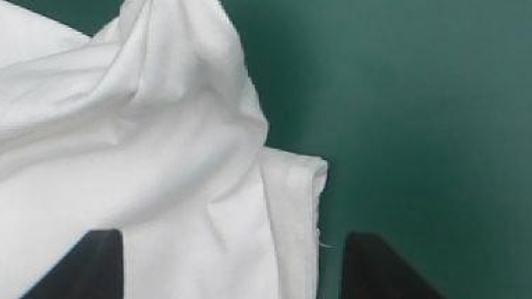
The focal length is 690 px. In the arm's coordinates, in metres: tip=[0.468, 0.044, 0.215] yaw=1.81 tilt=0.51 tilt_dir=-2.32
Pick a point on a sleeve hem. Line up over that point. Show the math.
Sleeve hem: at (309, 217)
Where the gripper would land: (333, 209)
Error right in the image ≈ -0.007 m
Error up in the image ≈ -0.002 m
Image right, in the arm's axes = (cos(yaw), sin(yaw)) = (cos(1.81), sin(1.81)) = (-0.237, 0.972)
Image up, in the arm's axes = (-sin(yaw), cos(yaw)) = (-0.972, -0.237)
Move = error right * image right + error up * image up = -0.007 * (-0.237, 0.972) + (-0.002) * (-0.972, -0.237) = (0.004, -0.006) m
New position = tip + move = (0.468, 0.044) + (0.004, -0.006) = (0.472, 0.038) m
Length of the move = sqrt(0.004^2 + (-0.006)^2) = 0.007 m
Lined up before moving (within 0.02 m)? 0.007 < 0.02, so yes
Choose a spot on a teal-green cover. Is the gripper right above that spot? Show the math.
Teal-green cover: at (476, 7)
Where the gripper would land: (333, 209)
Error right in the image ≈ 0.048 m
Error up in the image ≈ 0.072 m
Image right, in the arm's axes = (cos(yaw), sin(yaw)) = (cos(1.81), sin(1.81)) = (-0.237, 0.972)
Image up, in the arm's axes = (-sin(yaw), cos(yaw)) = (-0.972, -0.237)
Move = error right * image right + error up * image up = 0.048 * (-0.237, 0.972) + 0.072 * (-0.972, -0.237) = (-0.081, 0.030) m
New position = tip + move = (0.468, 0.044) + (-0.081, 0.030) = (0.387, 0.074) m
Length of the move = sqrt((-0.081)^2 + 0.030^2) = 0.086 m
Lined up (within 0.02 m)? 0.086 >= 0.02, so no
